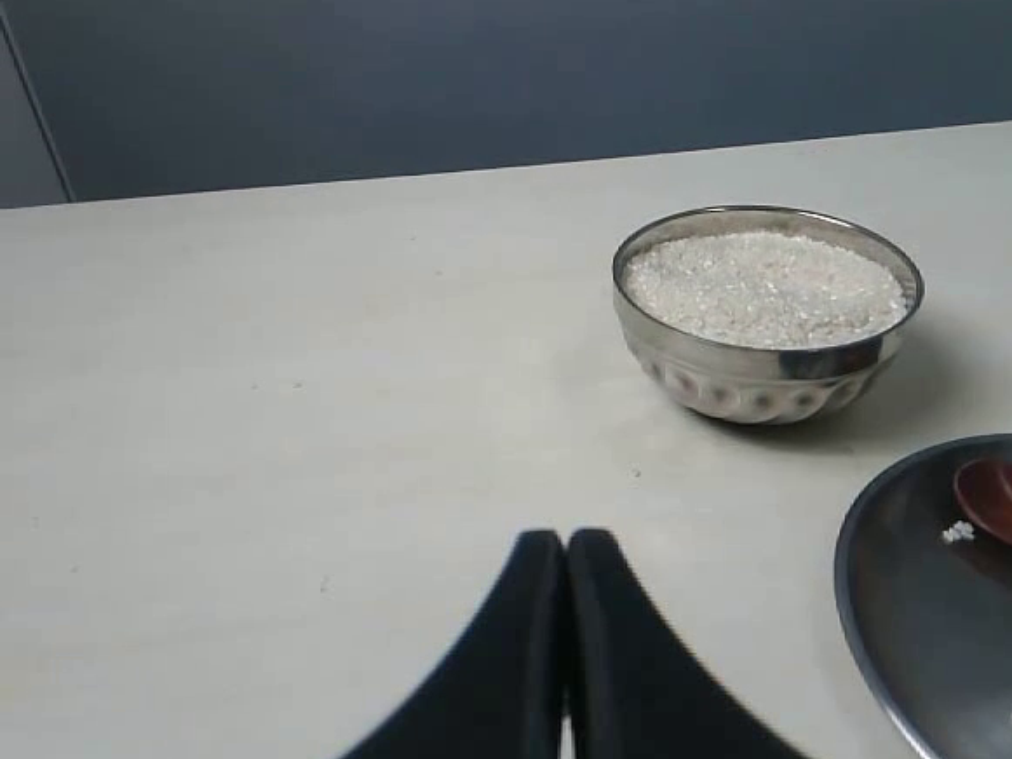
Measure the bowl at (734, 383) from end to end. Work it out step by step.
True size ≈ 12.7 cm
Endpoints: (617, 314), (913, 314)
Apparent size = 913 - 617 = 296 px
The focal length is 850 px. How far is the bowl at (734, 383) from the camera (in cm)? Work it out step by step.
Distance from the camera = focal length * true size / apparent size = 850 * 12.7 / 296 = 36.5 cm
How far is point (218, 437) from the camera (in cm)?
40.5
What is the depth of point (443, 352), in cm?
45.9
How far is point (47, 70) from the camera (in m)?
0.863
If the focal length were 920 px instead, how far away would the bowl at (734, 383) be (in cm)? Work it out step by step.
Distance from the camera = focal length * true size / apparent size = 920 * 12.7 / 296 = 39.5 cm
